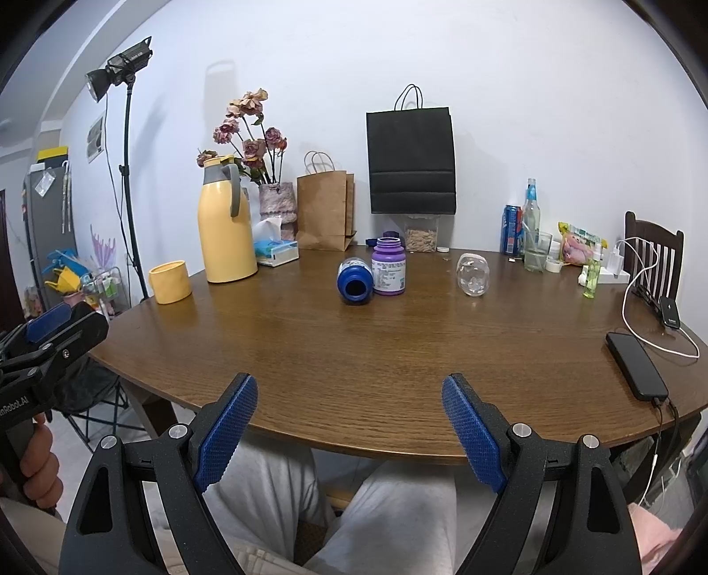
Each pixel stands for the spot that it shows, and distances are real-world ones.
- how far is it the spot at (462, 166) to the spot at (209, 219)
- ~758 mm
- What's the depth to the spot at (321, 281)?
- ~586 mm
- Give me the range from the camera to the spot at (209, 219).
- ~550 mm
- In this image, which is closer: the spot at (462, 166) or the spot at (563, 348)?
- The spot at (563, 348)
- For this image, determine the depth of the spot at (512, 169).
- ~702 mm
